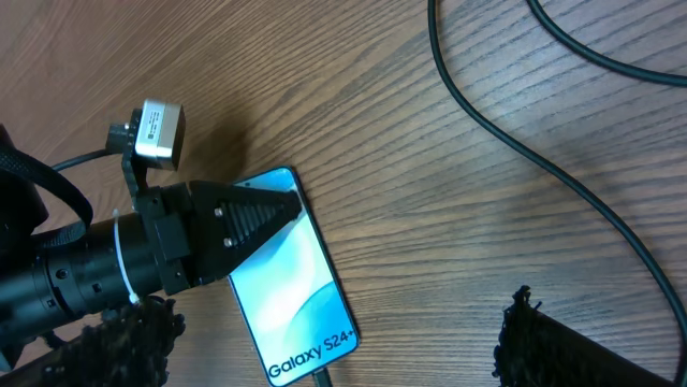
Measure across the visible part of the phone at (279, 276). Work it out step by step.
Physical size ≈ 7.9 cm
Edges: (235, 294), (327, 258)
Apparent size = √((327 − 235)² + (294 − 258)²) = 99 px
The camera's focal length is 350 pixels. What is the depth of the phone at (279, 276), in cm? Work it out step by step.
Distance from the camera = focal length × physical size / apparent size = 350 × 7.9 / 99 = 27.9 cm
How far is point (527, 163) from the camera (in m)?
0.208
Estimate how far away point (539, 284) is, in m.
0.214
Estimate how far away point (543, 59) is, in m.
0.196
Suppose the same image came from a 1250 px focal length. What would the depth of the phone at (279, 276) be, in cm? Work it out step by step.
Distance from the camera = focal length × physical size / apparent size = 1250 × 7.9 / 99 = 99.7 cm
